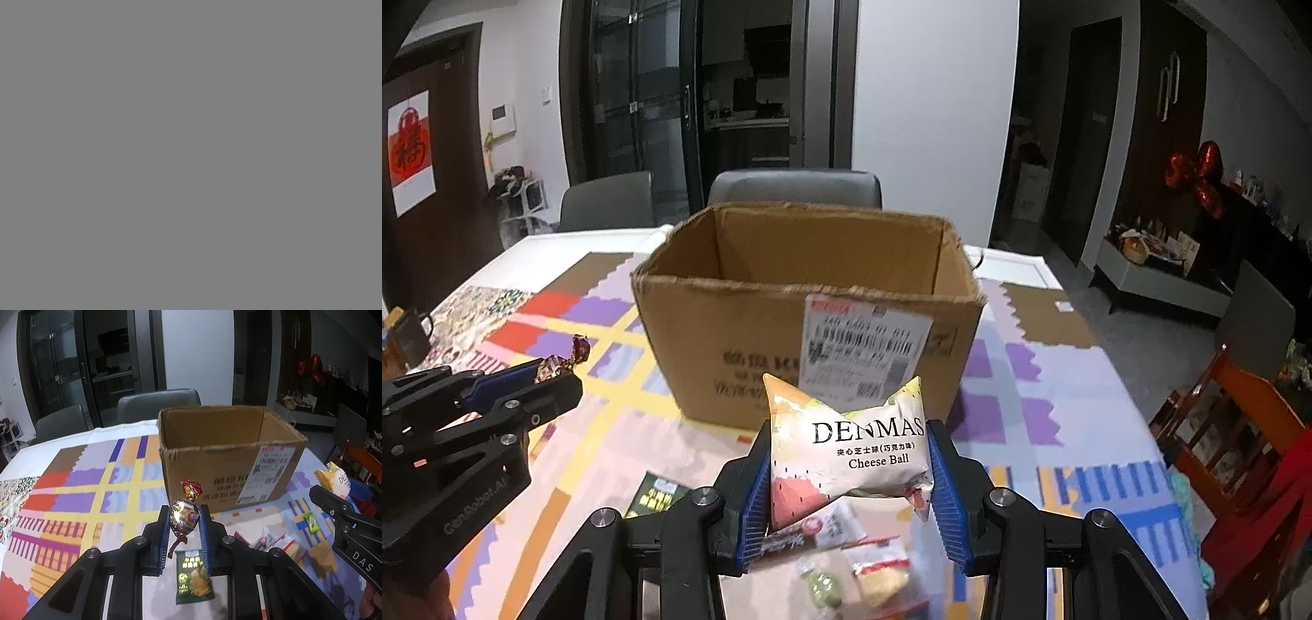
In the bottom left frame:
Operator: Is it the case that the foil-wrapped candy at 184,519 lies farther from the camera than the surface at 307,525? Write 1 for yes and 0 for no.
Robot: 0
Operator: Please estimate how far the colourful patterned tablecloth at 80,495 lies from the green cracker packet at 193,579. Report lengths in metres. Answer in a sentence.
Robot: A straight line from the colourful patterned tablecloth at 80,495 to the green cracker packet at 193,579 would be 0.321m long.
Operator: Tell me if the green cracker packet at 193,579 is beyond 0.14m from the camera. Write 1 for yes and 0 for no.
Robot: 1
Operator: What's the camera depth reading for the colourful patterned tablecloth at 80,495 in metres? Answer in a sentence.
Robot: The camera sees the colourful patterned tablecloth at 80,495 at a depth of 0.326m.
Operator: How far into the scene is the small green candy at 310,522, counting from the camera in metres? Answer in a sentence.
Robot: Seen from the camera, the small green candy at 310,522 lies at a depth of 0.246m.
Operator: Estimate depth: the open cardboard box at 228,458. Report lengths in metres. Answer in a sentence.
Robot: The estimated depth of the open cardboard box at 228,458 from the camera is 0.209m.
